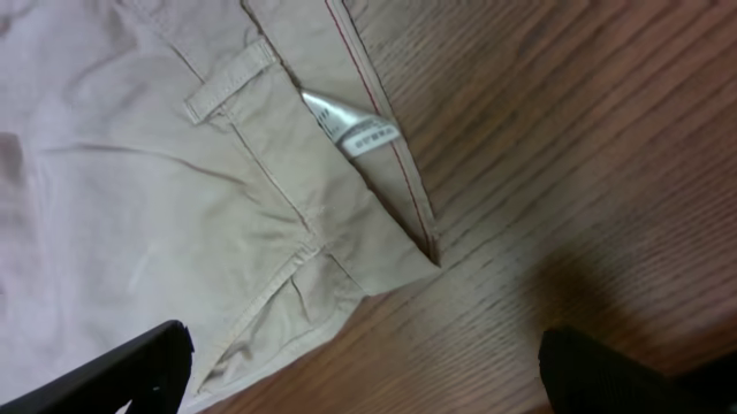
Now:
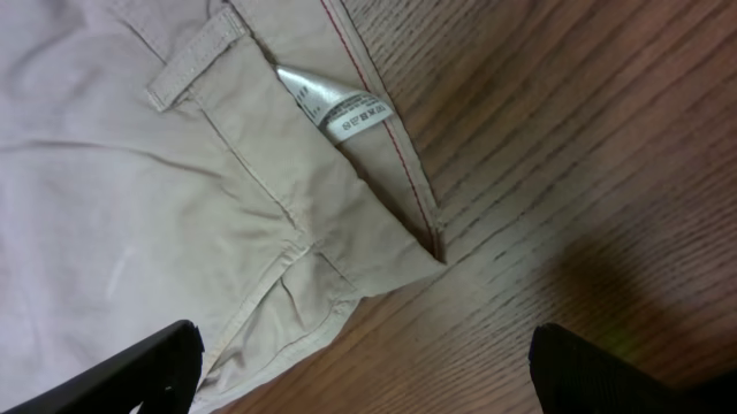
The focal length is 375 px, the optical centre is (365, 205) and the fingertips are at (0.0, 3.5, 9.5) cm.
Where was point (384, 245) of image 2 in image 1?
[387, 248]
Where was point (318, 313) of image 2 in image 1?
[324, 309]
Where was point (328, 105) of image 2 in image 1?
[346, 125]
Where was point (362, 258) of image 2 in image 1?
[367, 260]
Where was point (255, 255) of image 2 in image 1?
[269, 255]
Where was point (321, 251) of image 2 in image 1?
[331, 252]
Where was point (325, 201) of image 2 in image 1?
[337, 208]
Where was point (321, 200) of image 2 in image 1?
[334, 207]
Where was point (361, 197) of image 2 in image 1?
[369, 205]
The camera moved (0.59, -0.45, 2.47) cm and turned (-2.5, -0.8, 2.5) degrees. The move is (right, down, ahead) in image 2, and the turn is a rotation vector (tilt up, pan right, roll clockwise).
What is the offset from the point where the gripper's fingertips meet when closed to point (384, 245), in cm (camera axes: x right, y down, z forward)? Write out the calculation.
Same point in image 1: (387, 248)
Lens distortion: small
Corrected for the turn = (387, 248) rotated by (2.5, 0.8, -2.5) degrees = (394, 230)
Disparity in y = 230 - 245 = -15 px
Pixels from centre = 230 - 205 = 25 px
Depth = (focal length * move down - pixels from centre * move ahead) / disparity = (375 * (-0.45) - 25 * 2.47) / (-15) = (-168.75 - 61.75) / (-15) = -230.5 / (-15) = 15.4 cm
Right of the camera = (x - centre x) * depth / focal length = (384 - 365) * 15.4 / 375 = 0.8 cm
Down from the camera = (y - centre y) * depth / focal length = (245 - 205) * 15.4 / 375 = 1.6 cm
From the fingertips = (right, down, depth) - fingertips = (0.8, 1.6, 15.4) - (0.0, 3.5, 9.5) = (0.8, -1.9, 5.9) cm
Would closing now pinch that exact spot? no
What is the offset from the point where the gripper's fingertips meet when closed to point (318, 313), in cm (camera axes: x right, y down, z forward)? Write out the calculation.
Same point in image 1: (324, 309)
Lens distortion: small
Corrected for the turn = (324, 309) rotated by (2.5, 0.8, -2.5) degrees = (334, 293)
Disparity in y = 293 - 313 = -20 px
Pixels from centre = 293 - 205 = 88 px
Depth = (focal length * move down - pixels from centre * move ahead) / disparity = (375 * (-0.45) - 88 * 2.47) / (-20) = (-168.75 - 217.36) / (-20) = -386.11 / (-20) = 19.3 cm
Right of the camera = (x - centre x) * depth / focal length = (318 - 365) * 19.3 / 375 = -2.4 cm
Down from the camera = (y - centre y) * depth / focal length = (313 - 205) * 19.3 / 375 = 5.6 cm
From the fingertips = (right, down, depth) - fingertips = (-2.4, 5.6, 19.3) - (0.0, 3.5, 9.5) = (-2.4, 2.1, 9.8) cm
Would closing now pinch that exact spot? no
